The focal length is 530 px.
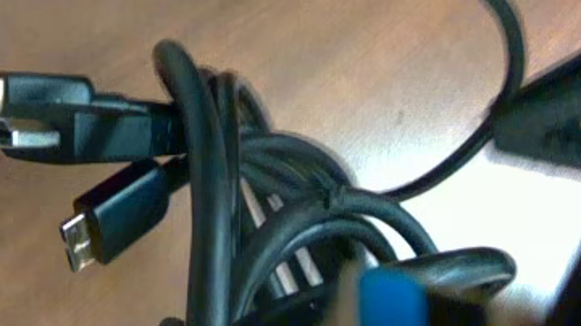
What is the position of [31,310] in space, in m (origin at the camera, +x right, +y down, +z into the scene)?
(-0.135, 0.077, 0.257)

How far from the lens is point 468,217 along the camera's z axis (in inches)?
15.81

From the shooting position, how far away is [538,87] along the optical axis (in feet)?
0.57

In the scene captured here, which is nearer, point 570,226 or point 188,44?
point 188,44

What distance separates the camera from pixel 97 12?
0.32 m

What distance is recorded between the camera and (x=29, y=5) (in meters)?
0.30

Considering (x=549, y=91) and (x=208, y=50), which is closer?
(x=549, y=91)

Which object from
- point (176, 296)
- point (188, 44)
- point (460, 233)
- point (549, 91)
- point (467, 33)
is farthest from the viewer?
point (467, 33)

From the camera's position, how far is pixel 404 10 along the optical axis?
0.43m

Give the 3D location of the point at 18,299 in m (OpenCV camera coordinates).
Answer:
(-0.141, 0.071, 0.256)

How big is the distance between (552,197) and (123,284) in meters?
0.34

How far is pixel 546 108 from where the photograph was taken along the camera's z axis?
0.562ft

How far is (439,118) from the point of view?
1.363ft

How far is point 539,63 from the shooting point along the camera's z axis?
0.48m

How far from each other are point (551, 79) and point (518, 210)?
274 millimetres

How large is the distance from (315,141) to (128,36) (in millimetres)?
142

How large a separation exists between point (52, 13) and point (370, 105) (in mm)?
225

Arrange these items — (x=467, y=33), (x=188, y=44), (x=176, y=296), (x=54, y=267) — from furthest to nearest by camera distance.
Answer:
(x=467, y=33) → (x=188, y=44) → (x=176, y=296) → (x=54, y=267)

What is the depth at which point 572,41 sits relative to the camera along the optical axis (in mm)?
512

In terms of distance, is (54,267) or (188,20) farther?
(188,20)

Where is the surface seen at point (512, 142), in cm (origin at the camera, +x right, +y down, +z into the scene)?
(7.1, -0.7, 18.1)

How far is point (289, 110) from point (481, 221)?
0.17 metres

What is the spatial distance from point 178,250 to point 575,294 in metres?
0.31
